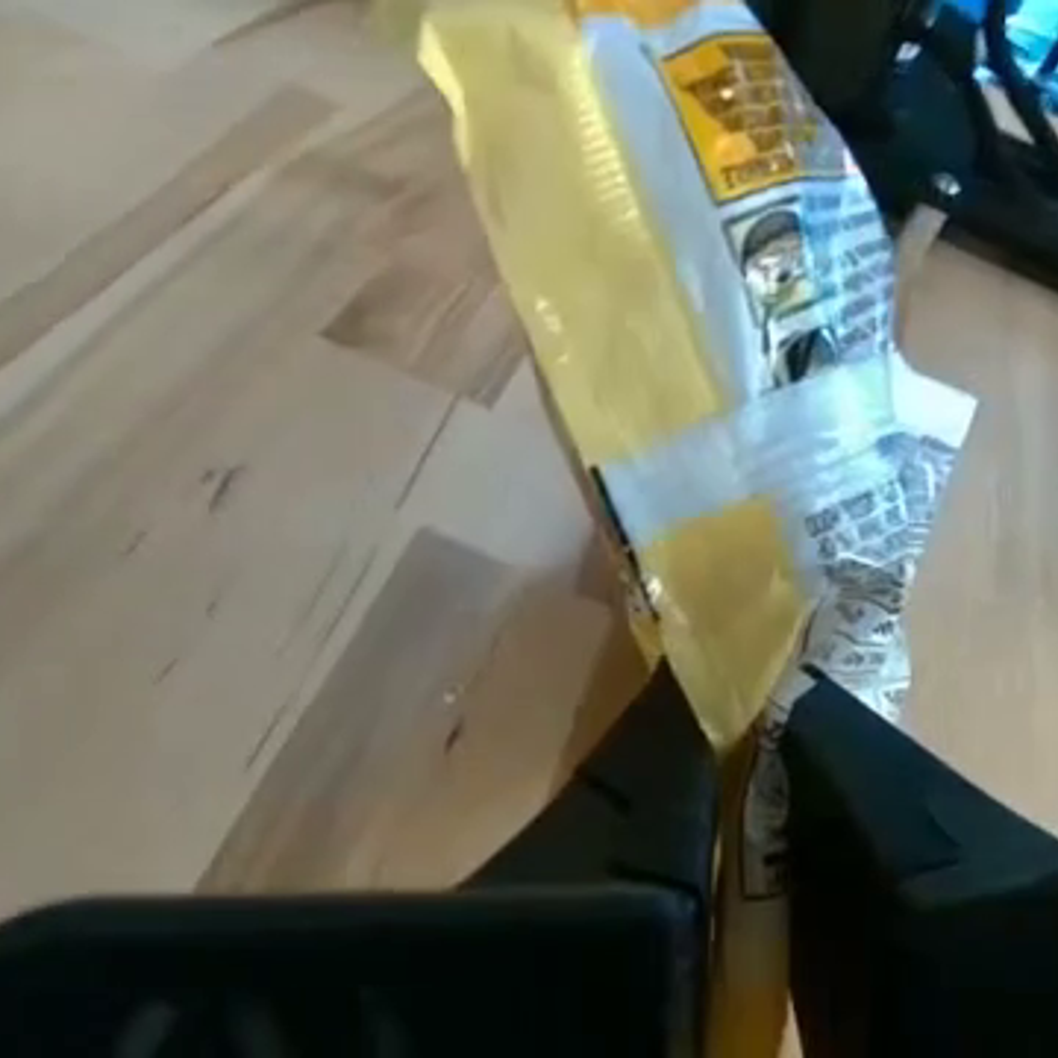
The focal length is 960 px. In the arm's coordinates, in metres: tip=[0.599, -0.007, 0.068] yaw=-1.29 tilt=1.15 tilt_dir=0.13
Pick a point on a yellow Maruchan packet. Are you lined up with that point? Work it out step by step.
Yellow Maruchan packet: pixel (674, 324)
Going straight down, the gripper lands at: (740, 692)
Gap right in the image: about -0.018 m
Gap up in the image: about 0.023 m
Image right, in the arm's axes = (cos(yaw), sin(yaw)) = (cos(-1.29), sin(-1.29)) = (0.277, -0.961)
Image up, in the arm's axes = (-sin(yaw), cos(yaw)) = (0.961, 0.277)
Move = gap right * image right + gap up * image up = -0.018 * (0.277, -0.961) + 0.023 * (0.961, 0.277) = (0.017, 0.024) m
New position = tip + move = (0.599, -0.007) + (0.017, 0.024) = (0.616, 0.017) m
Length of the move = sqrt(0.017^2 + 0.024^2) = 0.029 m
Lined up (within 0.02 m)? 0.029 >= 0.02, so no
